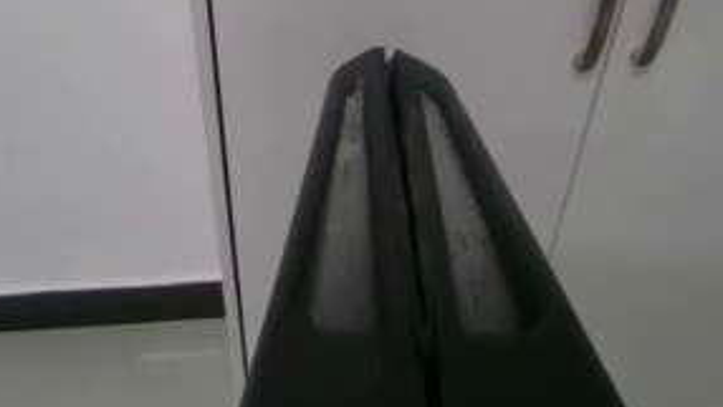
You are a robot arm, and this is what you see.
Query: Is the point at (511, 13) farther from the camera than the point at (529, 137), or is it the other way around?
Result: point at (529, 137)
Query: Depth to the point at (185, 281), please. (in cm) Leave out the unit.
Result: 95.6
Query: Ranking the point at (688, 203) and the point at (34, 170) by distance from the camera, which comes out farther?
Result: point at (34, 170)
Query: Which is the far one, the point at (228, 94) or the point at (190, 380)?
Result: point at (190, 380)
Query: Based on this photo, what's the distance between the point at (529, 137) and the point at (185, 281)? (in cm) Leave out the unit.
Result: 56.3
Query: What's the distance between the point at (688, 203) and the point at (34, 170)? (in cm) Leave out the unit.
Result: 58.9
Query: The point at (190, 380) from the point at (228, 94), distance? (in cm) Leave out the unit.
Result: 59.4
